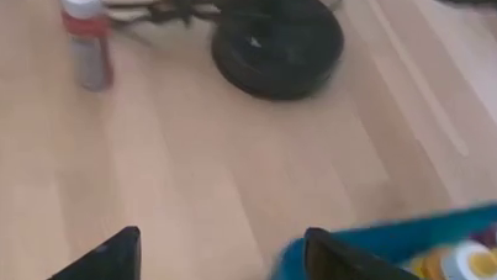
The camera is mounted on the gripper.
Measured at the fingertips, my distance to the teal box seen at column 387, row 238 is 218 mm.
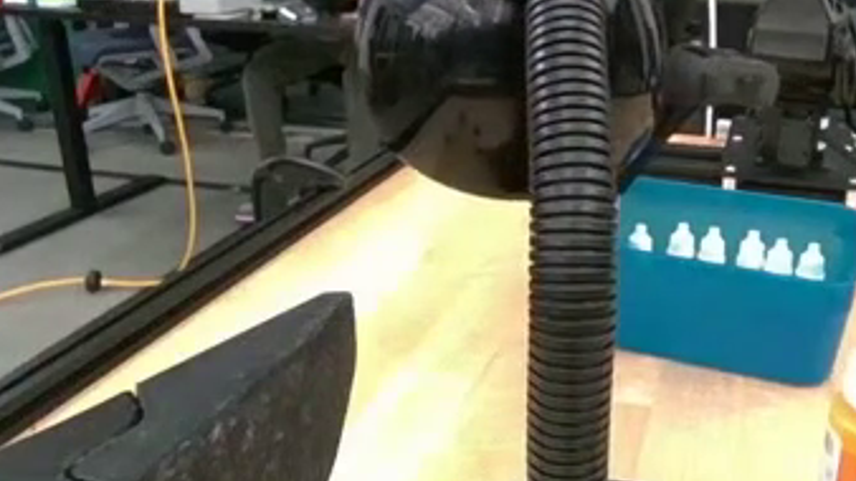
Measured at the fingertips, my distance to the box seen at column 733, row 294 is 344 mm.
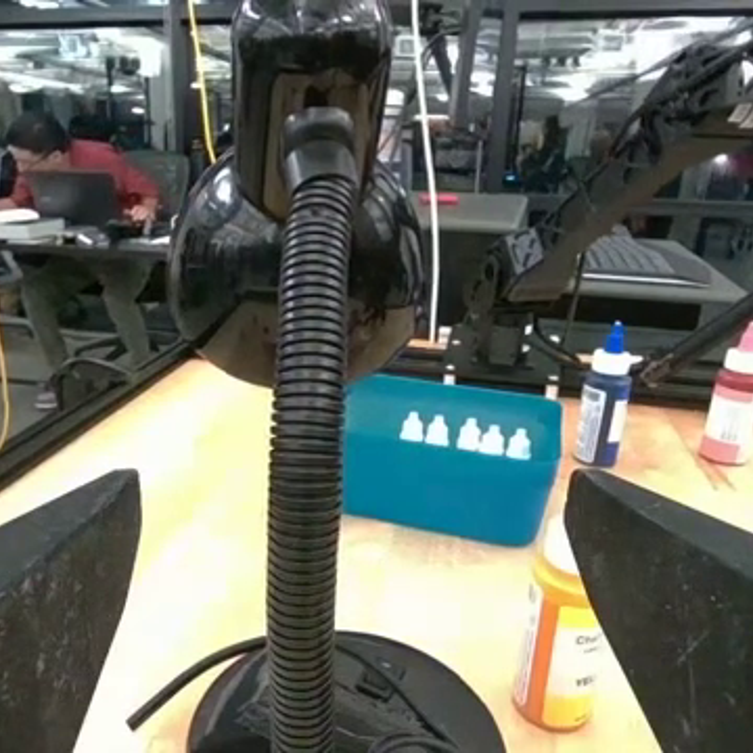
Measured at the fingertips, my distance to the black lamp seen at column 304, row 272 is 103 mm.
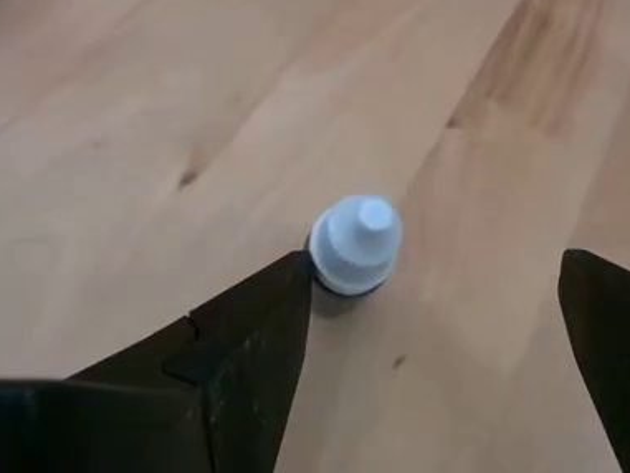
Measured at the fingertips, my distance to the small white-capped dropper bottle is 15 mm.
